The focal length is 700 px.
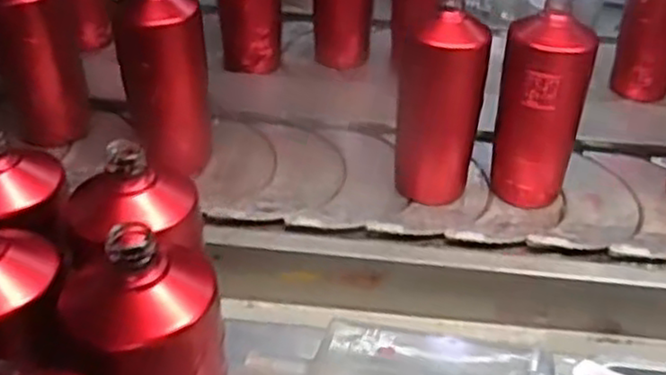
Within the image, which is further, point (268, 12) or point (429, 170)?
point (268, 12)

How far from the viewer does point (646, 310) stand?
0.626 metres

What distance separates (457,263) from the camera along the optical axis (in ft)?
2.118

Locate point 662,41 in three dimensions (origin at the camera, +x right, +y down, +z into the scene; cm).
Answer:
(41.4, -18.2, 84.5)

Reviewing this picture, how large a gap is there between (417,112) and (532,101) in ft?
0.361

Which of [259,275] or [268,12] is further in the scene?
[268,12]

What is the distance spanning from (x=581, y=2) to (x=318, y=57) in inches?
16.65

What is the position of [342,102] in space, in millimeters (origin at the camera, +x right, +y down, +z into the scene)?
(13, -110, 897)

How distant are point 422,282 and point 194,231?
0.244 metres

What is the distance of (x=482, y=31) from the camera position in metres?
0.631

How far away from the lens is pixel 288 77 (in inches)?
37.62

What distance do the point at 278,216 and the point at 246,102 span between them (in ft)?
0.842

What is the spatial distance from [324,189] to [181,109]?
170 mm

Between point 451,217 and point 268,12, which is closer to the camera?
point 451,217

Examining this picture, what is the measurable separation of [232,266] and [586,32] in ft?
1.273

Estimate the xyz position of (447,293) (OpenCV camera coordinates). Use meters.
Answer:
(0.106, 0.097, 0.650)

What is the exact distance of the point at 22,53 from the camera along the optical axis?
2.473ft

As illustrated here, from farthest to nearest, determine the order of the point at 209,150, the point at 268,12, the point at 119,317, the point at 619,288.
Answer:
the point at 268,12
the point at 209,150
the point at 619,288
the point at 119,317

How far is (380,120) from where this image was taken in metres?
0.855

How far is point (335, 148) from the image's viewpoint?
2.637 feet

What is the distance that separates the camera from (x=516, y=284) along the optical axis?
2.097 ft

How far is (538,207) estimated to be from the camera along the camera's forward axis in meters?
0.708

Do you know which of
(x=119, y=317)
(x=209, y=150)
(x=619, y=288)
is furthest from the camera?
(x=209, y=150)
